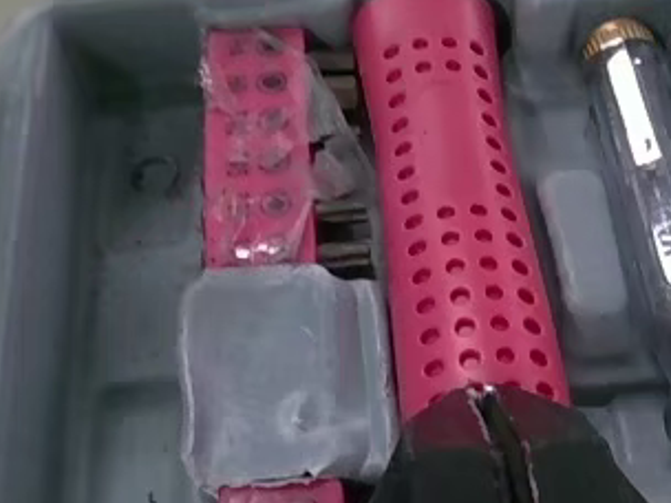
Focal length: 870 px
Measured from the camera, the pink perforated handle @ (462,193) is 124 mm away.
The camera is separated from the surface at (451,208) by 123 mm.
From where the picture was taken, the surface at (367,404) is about 113 mm away.
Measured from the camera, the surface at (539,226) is 131 mm away.
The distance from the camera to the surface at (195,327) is 121 mm.
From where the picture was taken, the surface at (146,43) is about 154 mm away.
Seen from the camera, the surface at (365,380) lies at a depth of 114 mm.
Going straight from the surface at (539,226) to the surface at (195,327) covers 54 mm.
